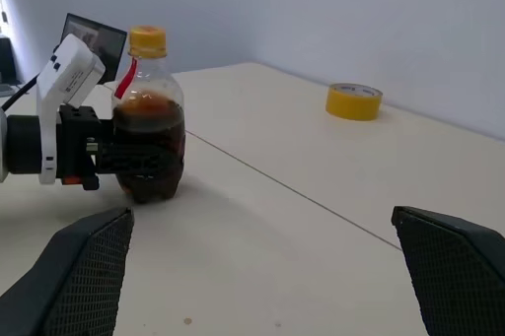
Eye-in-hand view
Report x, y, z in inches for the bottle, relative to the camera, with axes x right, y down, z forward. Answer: -2.5, -2.2, 12.9
